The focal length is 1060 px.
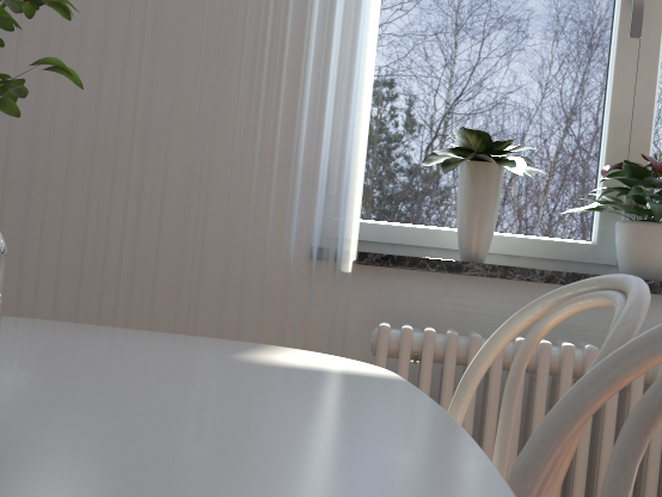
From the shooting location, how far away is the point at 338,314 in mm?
2444

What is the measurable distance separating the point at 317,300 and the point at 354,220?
20 centimetres

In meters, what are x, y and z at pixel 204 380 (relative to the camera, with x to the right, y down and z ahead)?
(-0.12, 0.13, 1.04)

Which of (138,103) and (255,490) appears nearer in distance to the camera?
(255,490)

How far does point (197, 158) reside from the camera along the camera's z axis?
2.47 meters

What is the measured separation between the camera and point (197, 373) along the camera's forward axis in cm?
109

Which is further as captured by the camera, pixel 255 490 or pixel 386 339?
pixel 386 339

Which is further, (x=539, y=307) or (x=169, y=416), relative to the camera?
(x=539, y=307)

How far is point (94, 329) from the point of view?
150 centimetres

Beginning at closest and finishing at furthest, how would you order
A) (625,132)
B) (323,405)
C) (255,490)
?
(255,490) → (323,405) → (625,132)

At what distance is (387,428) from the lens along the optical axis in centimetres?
85

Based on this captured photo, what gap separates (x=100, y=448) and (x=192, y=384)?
0.36 metres

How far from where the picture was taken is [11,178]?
8.23ft

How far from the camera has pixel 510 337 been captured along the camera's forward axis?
133 cm

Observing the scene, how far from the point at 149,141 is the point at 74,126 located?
0.61 ft

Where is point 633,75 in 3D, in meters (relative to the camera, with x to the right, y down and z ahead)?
(0.76, -0.43, 2.70)

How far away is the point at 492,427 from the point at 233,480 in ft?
5.73

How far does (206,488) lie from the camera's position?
1.87 ft

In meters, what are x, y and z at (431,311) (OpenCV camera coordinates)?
(0.24, 0.15, 2.51)

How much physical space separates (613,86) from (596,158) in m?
0.18

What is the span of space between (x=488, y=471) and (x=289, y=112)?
182cm

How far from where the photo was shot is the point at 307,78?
2484 millimetres

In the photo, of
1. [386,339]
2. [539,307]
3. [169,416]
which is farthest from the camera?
[386,339]
